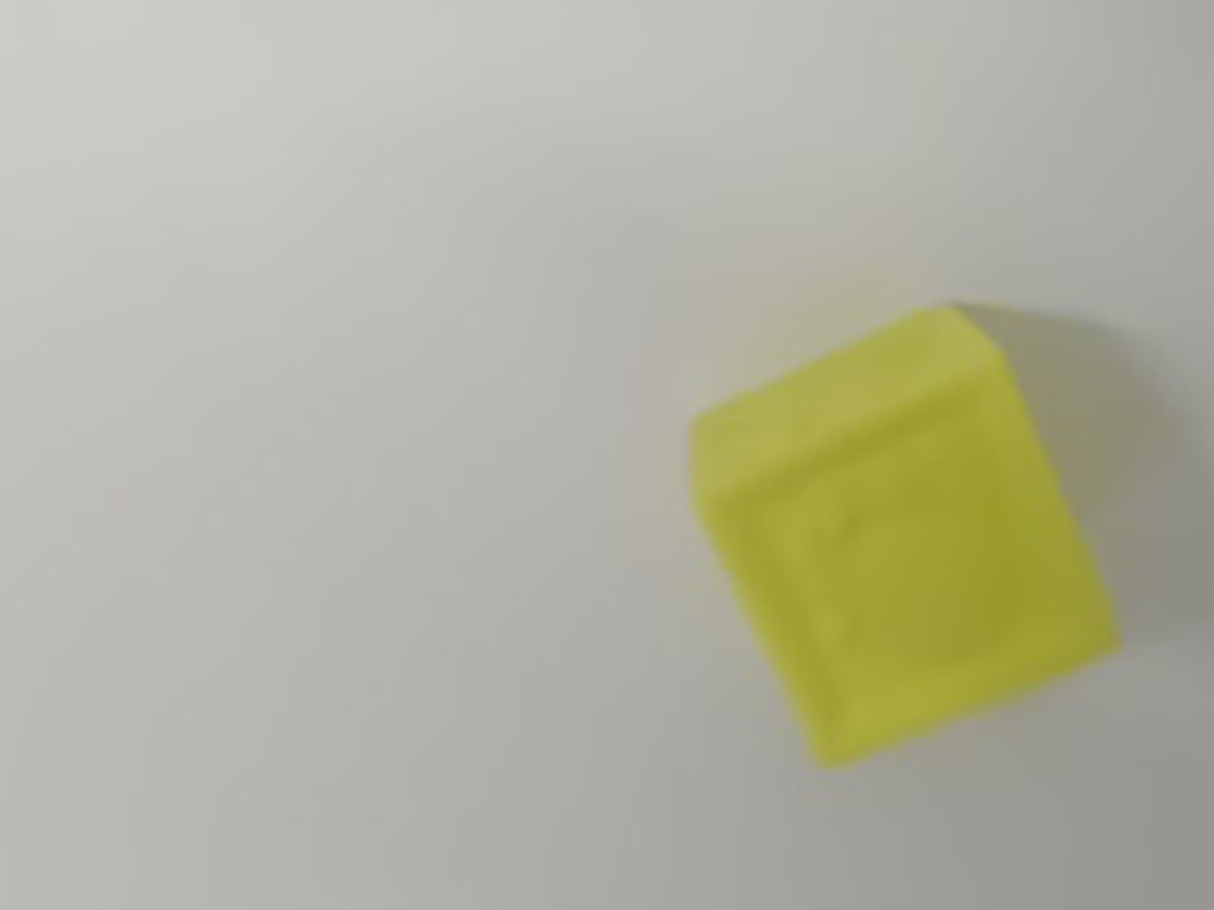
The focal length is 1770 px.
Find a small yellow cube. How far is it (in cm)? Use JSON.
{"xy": [893, 533], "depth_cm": 28.4}
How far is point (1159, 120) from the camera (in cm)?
31.4
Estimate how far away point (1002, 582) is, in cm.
28.5
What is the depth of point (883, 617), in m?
0.29
